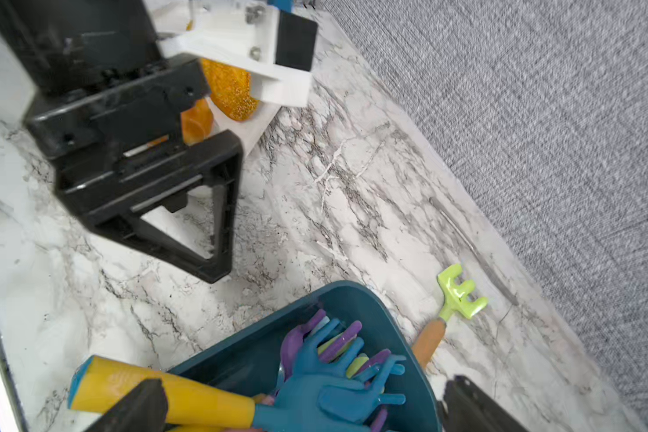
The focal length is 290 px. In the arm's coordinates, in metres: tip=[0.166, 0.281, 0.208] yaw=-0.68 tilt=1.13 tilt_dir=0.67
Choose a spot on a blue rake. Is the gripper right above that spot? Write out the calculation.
Blue rake: pixel (305, 416)
Going straight down, the gripper lands at: (224, 425)
Offset right in the image ≈ 0.061 m
Offset up in the image ≈ 0.008 m
Image right, in the arm's axes = (cos(yaw), sin(yaw)) = (cos(-0.68), sin(-0.68)) = (0.778, -0.629)
Image up, in the arm's axes = (-sin(yaw), cos(yaw)) = (0.629, 0.778)
Move = offset right × image right + offset up × image up = 0.061 × (0.778, -0.629) + 0.008 × (0.629, 0.778) = (0.052, -0.032) m
New position = tip + move = (0.166, 0.281) + (0.052, -0.032) = (0.218, 0.249) m
Distance to move = √(0.052² + (-0.032)²) = 0.061 m
Lined up (within 0.02 m)? 0.061 ≥ 0.02, so no
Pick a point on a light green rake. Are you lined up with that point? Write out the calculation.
Light green rake: pixel (457, 295)
Going straight down, the gripper lands at: (224, 425)
Offset right in the image ≈ 0.333 m
Offset up in the image ≈ 0.169 m
Image right, in the arm's axes = (cos(yaw), sin(yaw)) = (cos(-0.68), sin(-0.68)) = (0.778, -0.629)
Image up, in the arm's axes = (-sin(yaw), cos(yaw)) = (0.629, 0.778)
Move = offset right × image right + offset up × image up = 0.333 × (0.778, -0.629) + 0.169 × (0.629, 0.778) = (0.365, -0.078) m
New position = tip + move = (0.166, 0.281) + (0.365, -0.078) = (0.531, 0.203) m
Distance to move = √(0.365² + (-0.078)²) = 0.373 m
Lined up (within 0.02 m)? 0.373 ≥ 0.02, so no
